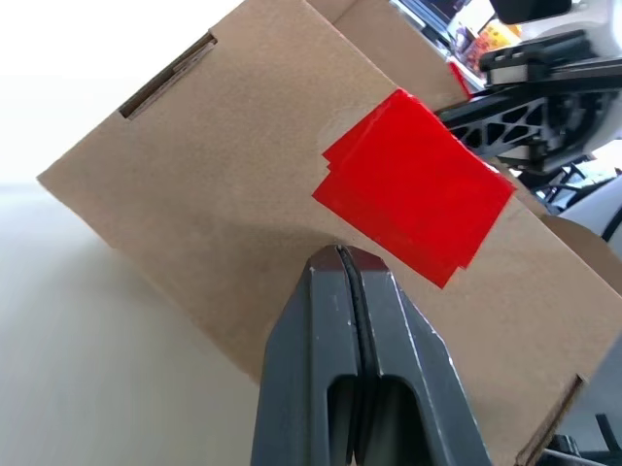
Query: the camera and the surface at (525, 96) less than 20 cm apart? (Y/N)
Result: Y
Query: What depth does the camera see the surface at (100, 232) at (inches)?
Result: approximately 3.9 in
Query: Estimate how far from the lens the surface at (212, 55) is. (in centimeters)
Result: approximately 10.4 cm
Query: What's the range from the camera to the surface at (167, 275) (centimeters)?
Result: approximately 9.5 cm
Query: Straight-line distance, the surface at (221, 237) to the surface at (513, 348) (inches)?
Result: approximately 3.4 in
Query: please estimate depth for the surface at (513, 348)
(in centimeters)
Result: approximately 10.6 cm
